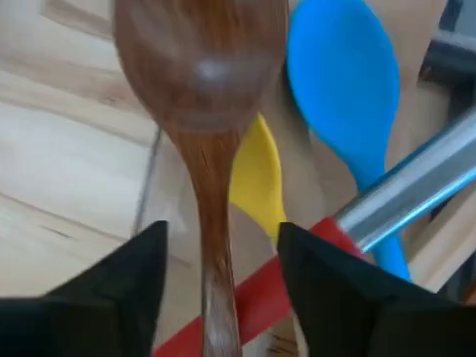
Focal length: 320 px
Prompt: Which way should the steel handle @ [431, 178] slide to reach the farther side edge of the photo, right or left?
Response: Left.

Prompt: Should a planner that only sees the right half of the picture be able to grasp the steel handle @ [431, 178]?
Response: Yes.

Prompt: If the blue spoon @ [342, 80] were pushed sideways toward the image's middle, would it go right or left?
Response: Left.

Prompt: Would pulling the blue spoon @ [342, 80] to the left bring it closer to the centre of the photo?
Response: Yes.

